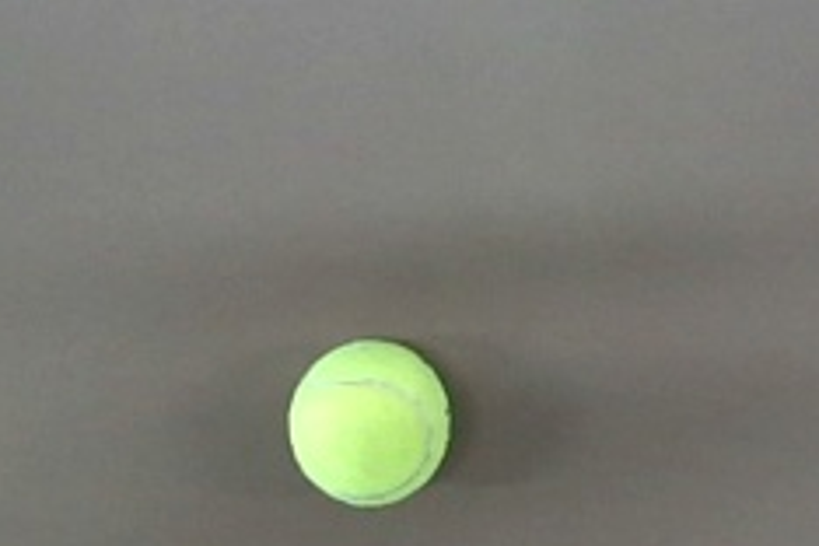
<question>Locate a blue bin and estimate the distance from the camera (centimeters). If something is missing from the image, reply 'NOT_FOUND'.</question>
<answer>NOT_FOUND</answer>
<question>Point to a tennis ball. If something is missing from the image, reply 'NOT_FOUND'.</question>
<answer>x=369, y=418</answer>
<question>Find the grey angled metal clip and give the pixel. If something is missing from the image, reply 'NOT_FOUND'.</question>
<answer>NOT_FOUND</answer>
